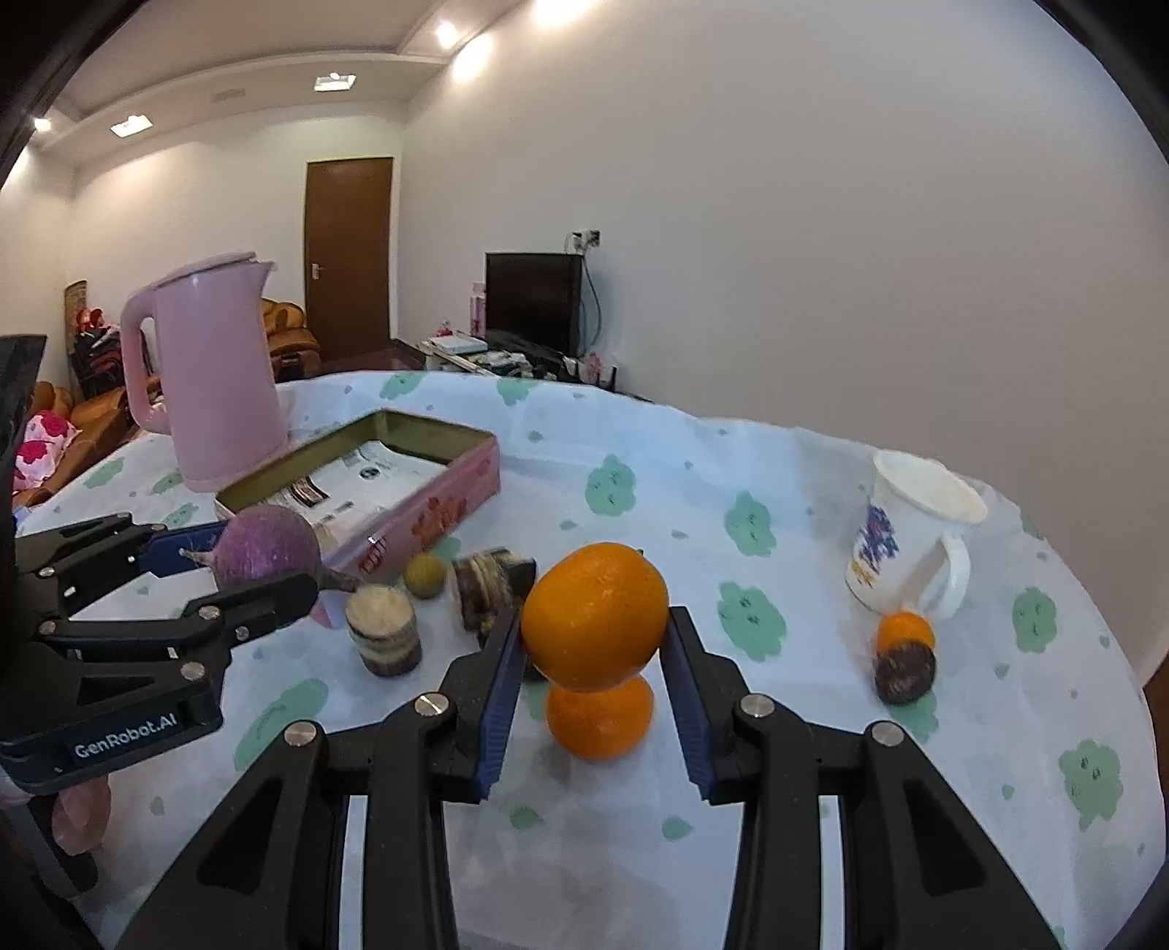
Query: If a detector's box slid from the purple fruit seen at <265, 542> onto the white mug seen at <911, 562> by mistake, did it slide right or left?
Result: right
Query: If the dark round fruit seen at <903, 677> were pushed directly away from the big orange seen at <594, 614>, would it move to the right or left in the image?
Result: right
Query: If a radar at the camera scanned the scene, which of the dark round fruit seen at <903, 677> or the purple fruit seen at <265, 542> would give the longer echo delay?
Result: the dark round fruit
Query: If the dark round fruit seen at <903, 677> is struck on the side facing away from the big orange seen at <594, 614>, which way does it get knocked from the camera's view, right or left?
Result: left
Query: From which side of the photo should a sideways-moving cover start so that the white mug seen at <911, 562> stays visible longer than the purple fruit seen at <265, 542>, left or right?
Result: left
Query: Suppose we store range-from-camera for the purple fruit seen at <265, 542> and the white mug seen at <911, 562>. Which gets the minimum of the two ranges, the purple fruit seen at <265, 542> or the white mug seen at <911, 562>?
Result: the purple fruit
